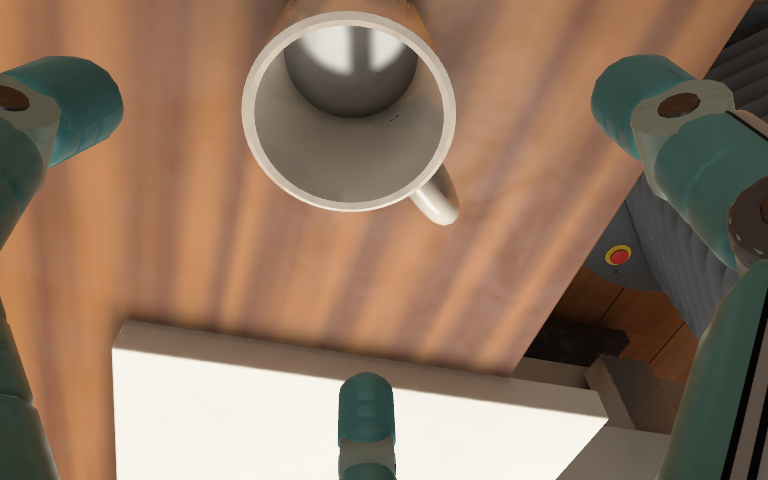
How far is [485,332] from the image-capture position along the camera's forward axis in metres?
0.347

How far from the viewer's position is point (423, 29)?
18.2cm

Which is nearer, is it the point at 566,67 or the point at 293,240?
the point at 566,67

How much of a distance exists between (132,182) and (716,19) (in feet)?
0.934

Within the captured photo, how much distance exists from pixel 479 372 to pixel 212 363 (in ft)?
0.591

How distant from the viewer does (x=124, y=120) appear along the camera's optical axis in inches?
9.76

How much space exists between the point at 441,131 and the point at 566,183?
0.128m

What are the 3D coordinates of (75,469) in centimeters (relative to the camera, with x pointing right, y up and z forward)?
(-24.8, -18.5, 42.4)

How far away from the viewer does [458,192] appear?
0.280 m

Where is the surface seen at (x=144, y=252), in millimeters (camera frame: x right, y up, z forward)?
(-134, -7, 295)

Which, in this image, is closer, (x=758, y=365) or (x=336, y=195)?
(x=758, y=365)

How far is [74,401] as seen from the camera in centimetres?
37.2

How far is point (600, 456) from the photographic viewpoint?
2.424 ft

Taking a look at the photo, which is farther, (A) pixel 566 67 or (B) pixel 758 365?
(A) pixel 566 67

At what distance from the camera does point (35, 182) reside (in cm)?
8.7

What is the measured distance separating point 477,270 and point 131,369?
0.708 feet

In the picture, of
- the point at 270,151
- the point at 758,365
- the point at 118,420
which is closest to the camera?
the point at 758,365

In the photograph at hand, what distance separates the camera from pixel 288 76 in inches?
9.10

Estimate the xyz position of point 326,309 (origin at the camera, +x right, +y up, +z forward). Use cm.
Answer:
(-3.6, -4.3, 32.8)

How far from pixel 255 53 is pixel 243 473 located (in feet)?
1.002

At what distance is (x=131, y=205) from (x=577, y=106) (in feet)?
0.759

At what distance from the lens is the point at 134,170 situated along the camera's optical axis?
0.866ft

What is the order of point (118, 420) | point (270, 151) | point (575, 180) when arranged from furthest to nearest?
point (118, 420) → point (575, 180) → point (270, 151)
